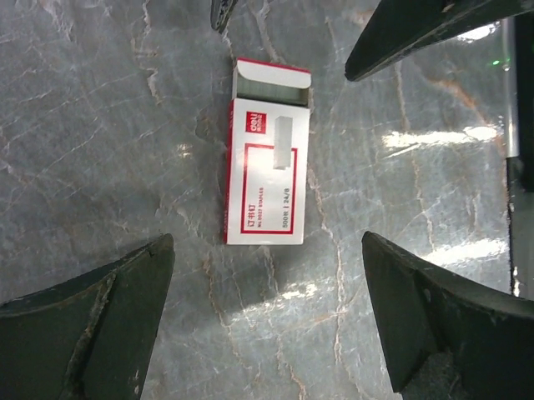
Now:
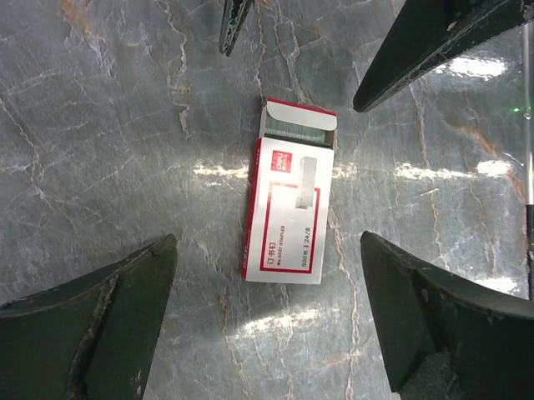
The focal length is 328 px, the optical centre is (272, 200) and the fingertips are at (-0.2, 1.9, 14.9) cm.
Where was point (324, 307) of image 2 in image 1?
[308, 267]
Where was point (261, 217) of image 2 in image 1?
[239, 180]
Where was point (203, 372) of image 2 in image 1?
[191, 337]
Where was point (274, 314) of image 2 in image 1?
[258, 276]
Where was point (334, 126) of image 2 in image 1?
[308, 84]
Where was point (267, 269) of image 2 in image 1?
[248, 232]
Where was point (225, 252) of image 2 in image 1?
[206, 218]
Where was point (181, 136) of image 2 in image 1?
[151, 101]
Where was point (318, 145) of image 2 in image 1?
[293, 104]
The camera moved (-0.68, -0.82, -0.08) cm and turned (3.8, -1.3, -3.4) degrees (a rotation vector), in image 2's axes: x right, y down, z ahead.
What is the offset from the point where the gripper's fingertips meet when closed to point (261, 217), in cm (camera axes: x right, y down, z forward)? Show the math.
Match in image 1: (239, 180)
Lens distortion: small
With the camera's turn undone = (239, 180) rotated by (-3.8, 1.3, 3.4) degrees = (247, 200)
Shift in y = 200 − 217 = -17 px
Pixels from centre = 200 − 200 = 0 px
Depth = (focal length × move down − pixels from centre × move ahead) ÷ shift = (328 × (-0.82) − 0 × (-0.08)) ÷ (-17) = (-268.96 − 0) ÷ (-17) = -268.96 ÷ (-17) = 15.8 cm
Right of the camera = (x − centre x) × depth ÷ focal length = (261 − 272) × 15.8 ÷ 328 = -0.5 cm
Down from the camera = (y − centre y) × depth ÷ focal length = (217 − 200) × 15.8 ÷ 328 = 0.8 cm
Offset = (right, down, depth) − fingertips = (-0.5, 0.8, 15.8) − (-0.2, 1.9, 14.9) = (-0.3, -1.1, 0.9) cm
Would the fingertips close on that exact spot? maybe
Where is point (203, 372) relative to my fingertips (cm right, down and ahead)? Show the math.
Match in image 1: (191, 337)
Lens distortion: small, but there's too little parallax to triangulate reliably
Depth ≈ 15.7 cm
Right of the camera = (x − centre x) × depth ÷ focal length = (203 − 272) × 15.7 ÷ 328 = -3.3 cm
Down from the camera = (y − centre y) × depth ÷ focal length = (372 − 200) × 15.7 ÷ 328 = 8.2 cm
Offset = (right, down, depth) − fingertips = (-3.3, 8.2, 15.7) − (-0.2, 1.9, 14.9) = (-3.1, 6.3, 0.8) cm
Would the fingertips close on that exact spot? no
